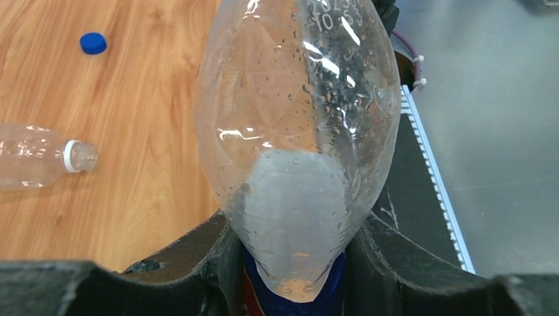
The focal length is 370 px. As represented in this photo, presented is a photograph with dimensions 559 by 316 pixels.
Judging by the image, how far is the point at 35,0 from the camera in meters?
0.541

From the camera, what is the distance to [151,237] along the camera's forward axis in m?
0.362

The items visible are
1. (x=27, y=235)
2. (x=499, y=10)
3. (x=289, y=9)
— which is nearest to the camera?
(x=289, y=9)

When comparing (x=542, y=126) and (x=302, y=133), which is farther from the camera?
(x=542, y=126)

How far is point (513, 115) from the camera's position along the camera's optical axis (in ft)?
1.516

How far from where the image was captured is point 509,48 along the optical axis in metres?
0.532

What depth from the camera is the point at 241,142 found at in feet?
0.268

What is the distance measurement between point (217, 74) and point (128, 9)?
0.535 m

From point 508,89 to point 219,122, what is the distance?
0.523 m

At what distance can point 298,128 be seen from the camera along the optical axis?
0.256 ft

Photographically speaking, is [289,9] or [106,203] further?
[106,203]

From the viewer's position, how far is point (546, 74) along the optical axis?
0.506 m

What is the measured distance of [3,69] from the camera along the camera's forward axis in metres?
0.468

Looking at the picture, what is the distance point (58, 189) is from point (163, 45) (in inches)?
8.92

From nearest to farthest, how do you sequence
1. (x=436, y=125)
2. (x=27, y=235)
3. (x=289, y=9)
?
(x=289, y=9)
(x=27, y=235)
(x=436, y=125)

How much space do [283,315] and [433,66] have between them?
19.29 inches

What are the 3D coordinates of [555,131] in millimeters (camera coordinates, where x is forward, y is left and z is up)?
(450, -349, 34)

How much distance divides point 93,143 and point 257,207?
1.273 feet

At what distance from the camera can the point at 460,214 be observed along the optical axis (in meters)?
0.384

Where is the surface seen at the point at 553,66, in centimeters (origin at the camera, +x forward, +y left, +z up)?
(51.6, -39.9, 13.4)

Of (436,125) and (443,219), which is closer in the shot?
(443,219)

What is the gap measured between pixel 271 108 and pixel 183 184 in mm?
330

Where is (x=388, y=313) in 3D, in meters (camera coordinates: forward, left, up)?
(0.067, -0.020, -0.028)
